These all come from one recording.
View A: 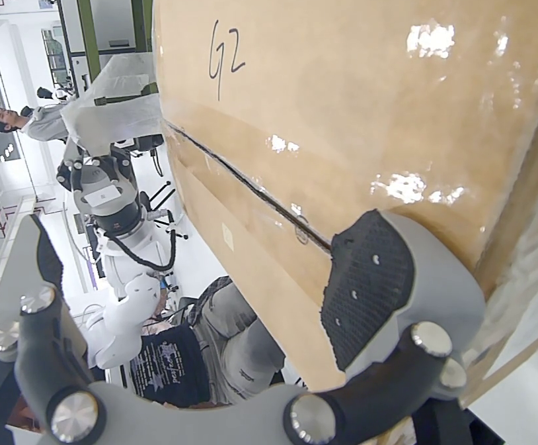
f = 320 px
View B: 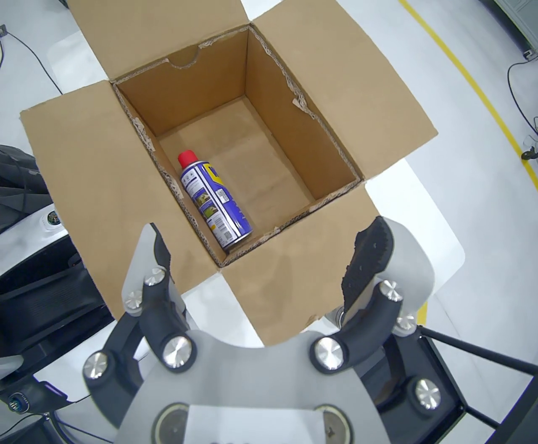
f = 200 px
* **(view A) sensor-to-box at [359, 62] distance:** 9.5 cm.
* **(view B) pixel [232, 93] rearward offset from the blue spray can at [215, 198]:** 8.1 cm.
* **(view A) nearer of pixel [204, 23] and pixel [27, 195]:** Pixel [204, 23].
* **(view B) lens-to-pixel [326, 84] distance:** 28.0 cm.
